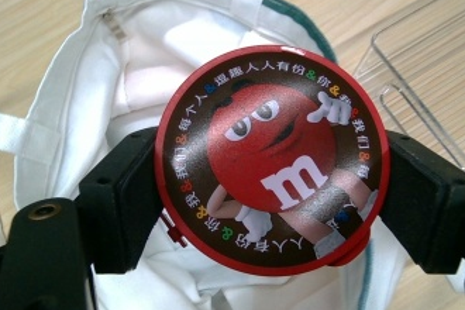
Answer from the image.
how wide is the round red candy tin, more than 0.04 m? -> yes
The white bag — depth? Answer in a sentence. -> The camera is separated from the white bag by 0.269 m.
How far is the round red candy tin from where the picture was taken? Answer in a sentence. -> The camera's distance to the round red candy tin comes out to 0.075 m.
